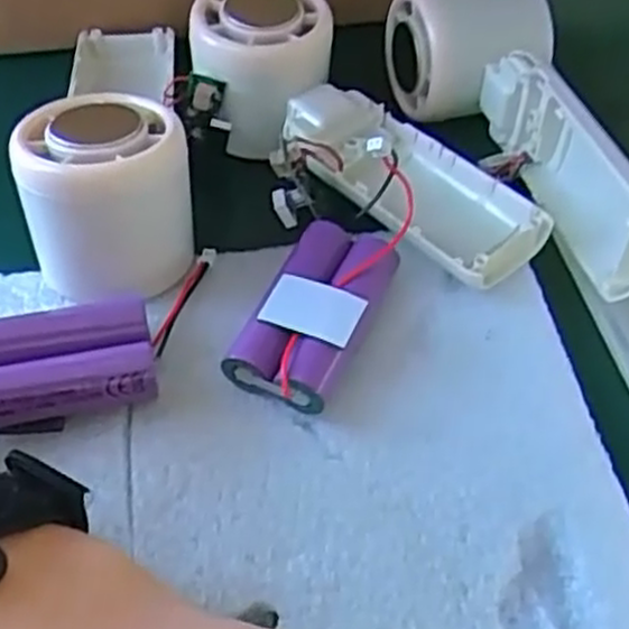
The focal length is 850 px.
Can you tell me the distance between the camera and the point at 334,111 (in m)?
0.337

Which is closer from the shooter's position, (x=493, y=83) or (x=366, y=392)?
(x=366, y=392)

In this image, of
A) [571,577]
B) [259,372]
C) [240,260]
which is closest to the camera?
[571,577]

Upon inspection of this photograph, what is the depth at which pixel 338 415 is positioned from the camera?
272 millimetres

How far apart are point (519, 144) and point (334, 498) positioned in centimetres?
17.2

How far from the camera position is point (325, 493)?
25.6cm

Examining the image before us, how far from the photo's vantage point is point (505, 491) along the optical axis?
25.9 cm

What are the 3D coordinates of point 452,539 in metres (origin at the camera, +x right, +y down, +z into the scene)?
(0.040, 0.066, 0.249)

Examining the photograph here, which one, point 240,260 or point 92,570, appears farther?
point 240,260

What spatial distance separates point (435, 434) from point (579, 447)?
1.76 inches

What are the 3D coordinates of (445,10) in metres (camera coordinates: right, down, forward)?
(0.056, -0.131, 0.368)

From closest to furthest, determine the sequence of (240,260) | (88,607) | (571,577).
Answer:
(88,607) < (571,577) < (240,260)

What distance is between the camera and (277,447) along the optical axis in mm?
267

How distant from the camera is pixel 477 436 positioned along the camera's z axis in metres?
0.271

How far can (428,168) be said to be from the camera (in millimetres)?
329

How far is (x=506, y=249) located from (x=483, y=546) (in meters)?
0.104

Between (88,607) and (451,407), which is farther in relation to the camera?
(451,407)

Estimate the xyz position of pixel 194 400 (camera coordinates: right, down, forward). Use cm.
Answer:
(-3.9, 2.8, 27.5)

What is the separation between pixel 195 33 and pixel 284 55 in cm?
3.6

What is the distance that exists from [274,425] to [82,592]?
99 mm

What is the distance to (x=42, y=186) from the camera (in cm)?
26.4

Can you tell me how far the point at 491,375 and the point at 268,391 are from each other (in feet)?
0.245

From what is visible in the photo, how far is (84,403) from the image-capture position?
259 mm
